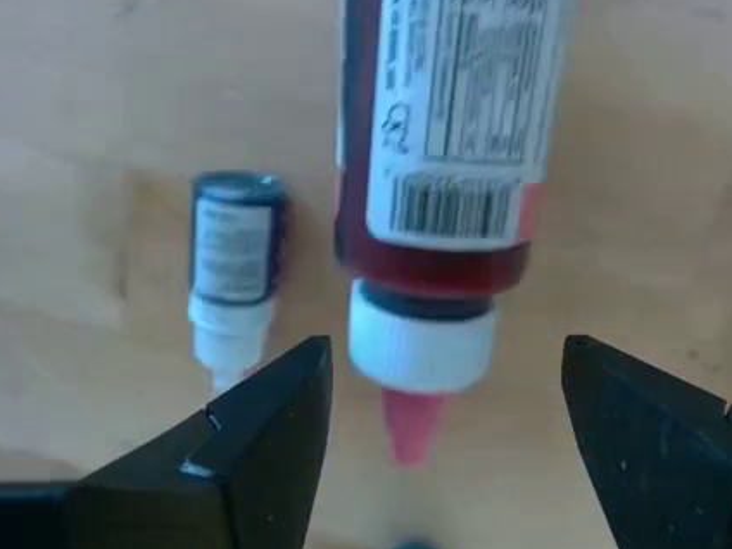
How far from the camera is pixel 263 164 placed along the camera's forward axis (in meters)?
0.12

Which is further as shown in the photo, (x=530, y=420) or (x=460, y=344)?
(x=530, y=420)

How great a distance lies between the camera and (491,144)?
7.9 centimetres

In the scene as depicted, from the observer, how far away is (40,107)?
12.8 centimetres

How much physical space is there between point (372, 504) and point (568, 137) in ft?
0.34

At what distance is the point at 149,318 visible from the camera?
14.2cm

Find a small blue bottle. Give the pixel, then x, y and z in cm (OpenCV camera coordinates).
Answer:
(232, 258), at (-2.6, -0.3, 11.1)

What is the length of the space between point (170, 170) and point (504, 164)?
3.10 inches

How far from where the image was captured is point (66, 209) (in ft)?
0.45

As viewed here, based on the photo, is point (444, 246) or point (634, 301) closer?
point (444, 246)

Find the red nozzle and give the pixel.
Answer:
(408, 427)

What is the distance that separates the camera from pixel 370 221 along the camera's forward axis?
86 millimetres

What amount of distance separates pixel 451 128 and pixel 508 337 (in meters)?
0.06

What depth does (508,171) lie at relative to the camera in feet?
0.27

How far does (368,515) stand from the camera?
15.0 cm

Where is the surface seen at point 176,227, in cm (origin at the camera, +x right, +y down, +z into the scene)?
(-4.3, -1.1, 13.2)

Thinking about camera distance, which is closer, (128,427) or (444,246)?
(444,246)

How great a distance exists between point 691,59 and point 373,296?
0.07 meters

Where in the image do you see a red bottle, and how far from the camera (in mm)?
[444,152], 79 mm

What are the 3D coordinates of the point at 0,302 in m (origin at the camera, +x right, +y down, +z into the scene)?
(-0.093, 0.007, 0.150)
